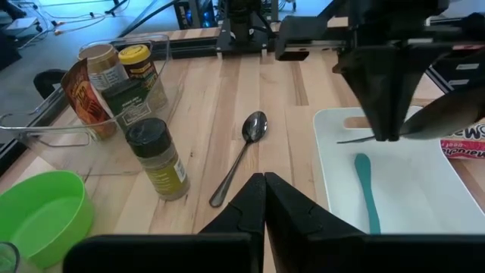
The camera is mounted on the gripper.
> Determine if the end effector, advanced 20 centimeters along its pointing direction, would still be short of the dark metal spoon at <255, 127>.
Yes.
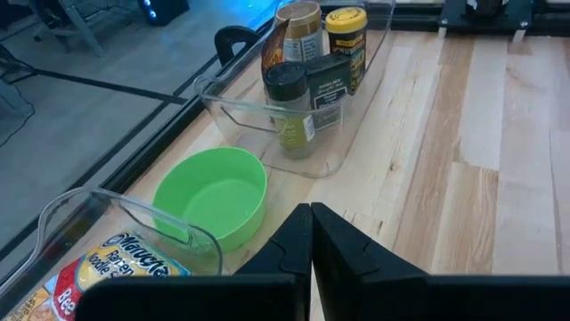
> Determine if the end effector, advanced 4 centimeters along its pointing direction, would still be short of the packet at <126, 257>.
Yes.
